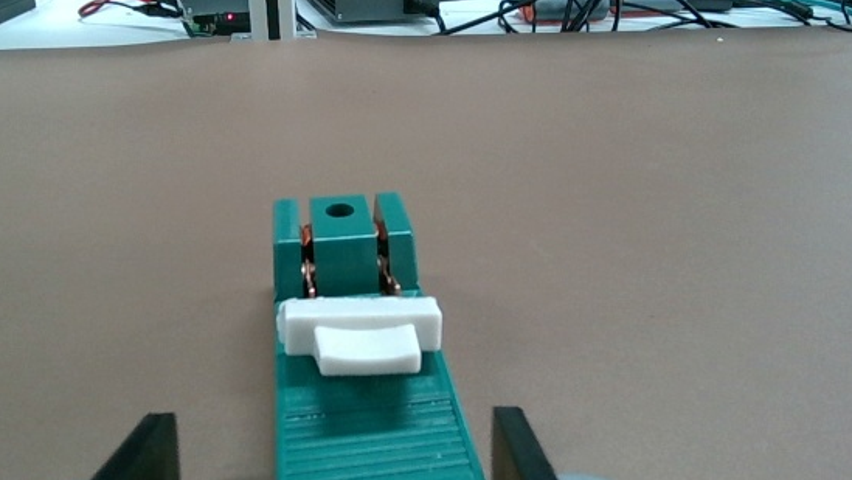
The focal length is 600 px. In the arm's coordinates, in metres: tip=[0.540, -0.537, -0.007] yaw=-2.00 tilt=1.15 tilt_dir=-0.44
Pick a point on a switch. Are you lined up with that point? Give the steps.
Switch: pixel (365, 418)
Spot straight below the gripper: (336, 428)
Gap right in the picture: about 0.008 m
Gap up in the picture: about -0.023 m
Picture right, in the arm's axes = (cos(yaw), sin(yaw)) = (cos(-2.00), sin(-2.00)) = (-0.416, -0.909)
Picture up, in the arm's axes = (-sin(yaw), cos(yaw)) = (0.909, -0.416)
Move = gap right * picture right + gap up * picture up = 0.008 * (-0.416, -0.909) + (-0.023) * (0.909, -0.416) = (-0.024, 0.002) m
Goal = tip + move = (0.540, -0.537) + (-0.024, 0.002) = (0.516, -0.535) m
Distance to move = sqrt((-0.024)^2 + 0.002^2) = 0.024 m
Lined up (within 0.02 m)? 0.024 >= 0.02, so no
